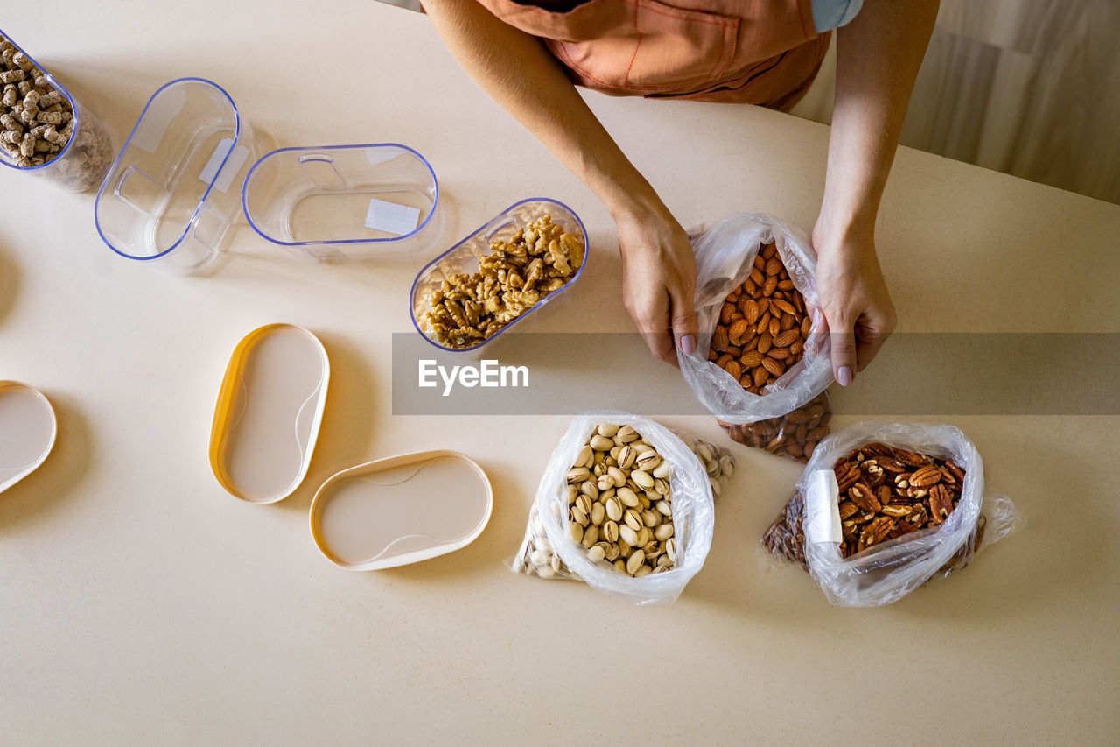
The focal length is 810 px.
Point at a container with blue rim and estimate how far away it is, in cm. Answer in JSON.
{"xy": [177, 179], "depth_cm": 67.3}
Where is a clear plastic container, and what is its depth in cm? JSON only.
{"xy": [344, 200], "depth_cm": 66.6}
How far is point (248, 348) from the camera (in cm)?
64.1
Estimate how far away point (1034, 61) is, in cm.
84.9
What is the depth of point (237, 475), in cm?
63.2
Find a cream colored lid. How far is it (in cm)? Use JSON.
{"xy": [400, 510], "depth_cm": 62.6}
